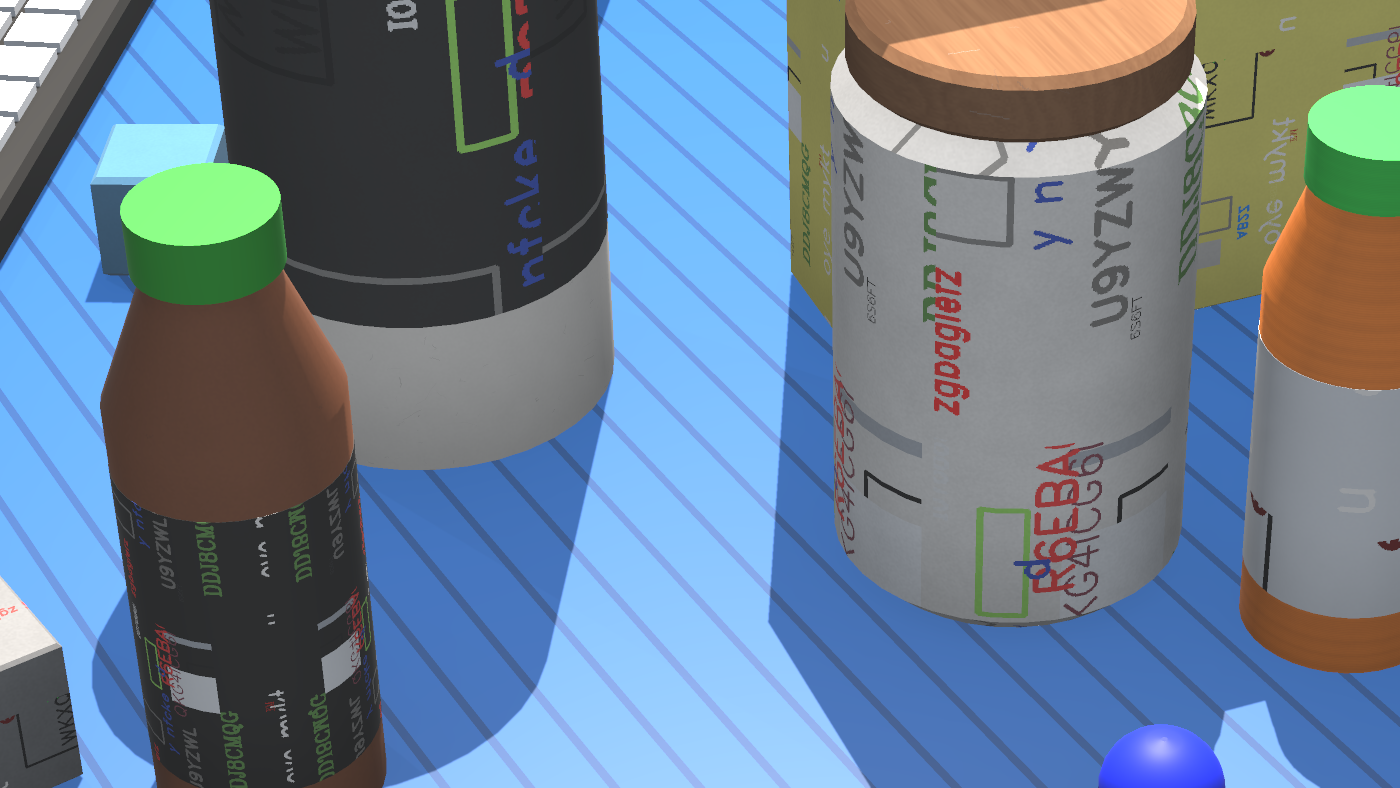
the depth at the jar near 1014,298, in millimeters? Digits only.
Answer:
726
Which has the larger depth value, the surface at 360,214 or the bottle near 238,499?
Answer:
surface at 360,214
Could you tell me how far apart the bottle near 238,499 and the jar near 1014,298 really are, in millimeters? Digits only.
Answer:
164
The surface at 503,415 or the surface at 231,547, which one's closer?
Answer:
surface at 231,547
